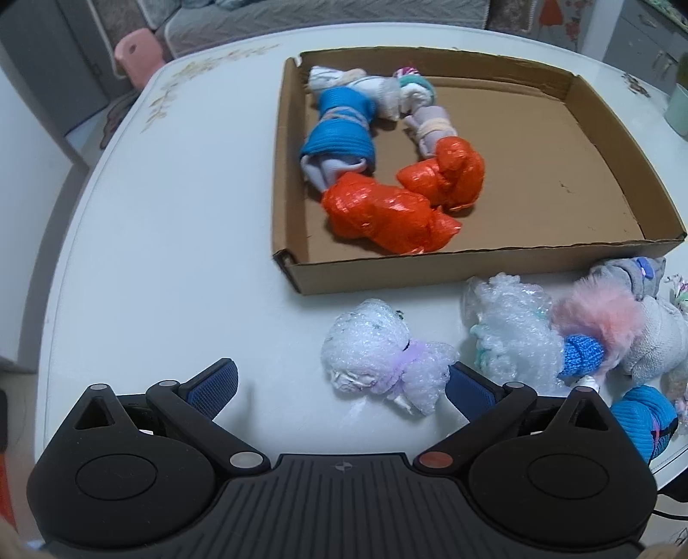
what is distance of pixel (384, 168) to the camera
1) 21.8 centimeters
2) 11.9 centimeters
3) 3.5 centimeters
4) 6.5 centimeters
1)
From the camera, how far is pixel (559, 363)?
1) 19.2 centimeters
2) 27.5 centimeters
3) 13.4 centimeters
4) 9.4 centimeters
3)
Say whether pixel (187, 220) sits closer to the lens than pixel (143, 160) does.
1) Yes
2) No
1)
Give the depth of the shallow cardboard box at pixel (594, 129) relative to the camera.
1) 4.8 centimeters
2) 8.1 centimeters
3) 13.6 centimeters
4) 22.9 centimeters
4)
